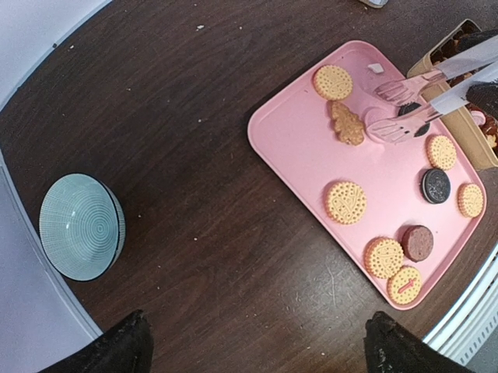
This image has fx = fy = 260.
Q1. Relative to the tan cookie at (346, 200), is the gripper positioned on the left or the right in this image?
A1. left

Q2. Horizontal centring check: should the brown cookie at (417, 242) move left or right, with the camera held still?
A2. left

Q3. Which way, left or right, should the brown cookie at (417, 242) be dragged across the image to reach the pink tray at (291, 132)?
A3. left

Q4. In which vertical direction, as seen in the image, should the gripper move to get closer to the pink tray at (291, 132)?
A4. up

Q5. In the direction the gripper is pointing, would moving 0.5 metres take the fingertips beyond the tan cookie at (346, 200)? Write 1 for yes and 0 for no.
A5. 1

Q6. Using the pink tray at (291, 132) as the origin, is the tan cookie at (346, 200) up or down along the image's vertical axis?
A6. down

